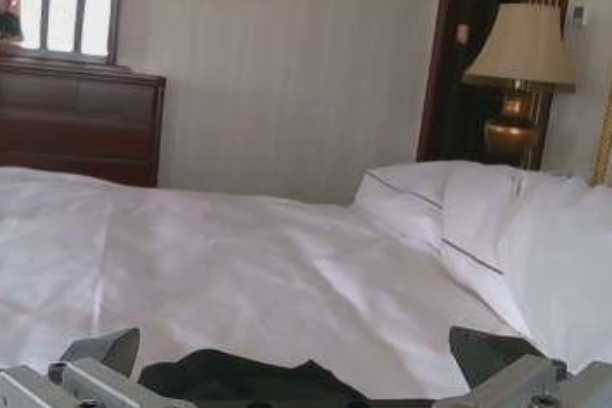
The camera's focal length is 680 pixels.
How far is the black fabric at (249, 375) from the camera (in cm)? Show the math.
Physical size: about 18.8 cm
Opposite edges: (142, 375), (331, 375)
Size in the image = 331 - 142 = 189 px
Depth = focal length * physical size / size in the image = 680 * 18.8 / 189 = 67.6 cm
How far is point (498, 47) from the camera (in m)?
2.655
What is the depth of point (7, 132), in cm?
308.2
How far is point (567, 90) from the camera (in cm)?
270.6
